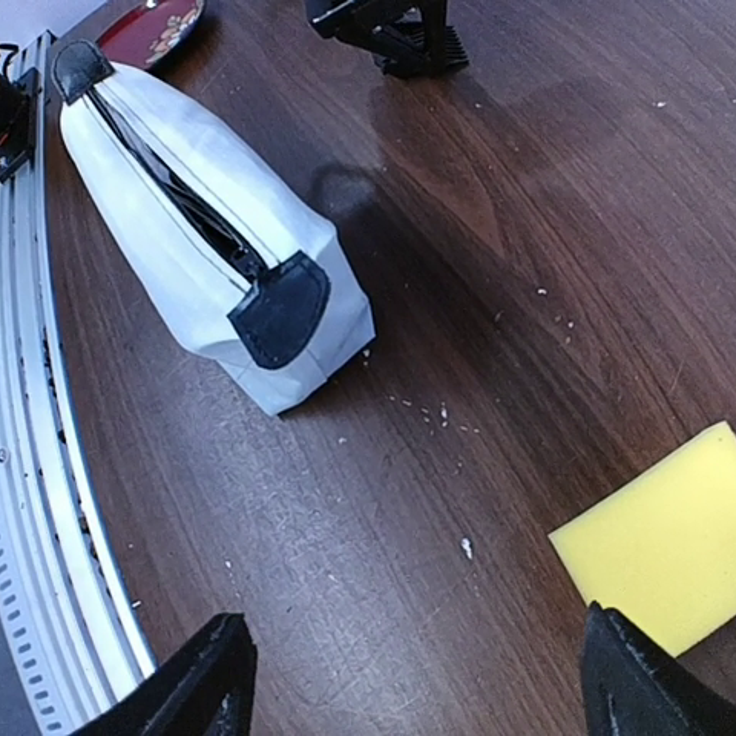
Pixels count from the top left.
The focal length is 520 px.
To put the white pouch dead centre, is aiming the camera a bit more to the left the correct fix?
(A) no
(B) yes
-> B
If this photo were printed across a two-page spread, which page would the white pouch be on, right or left?
(A) left
(B) right
-> A
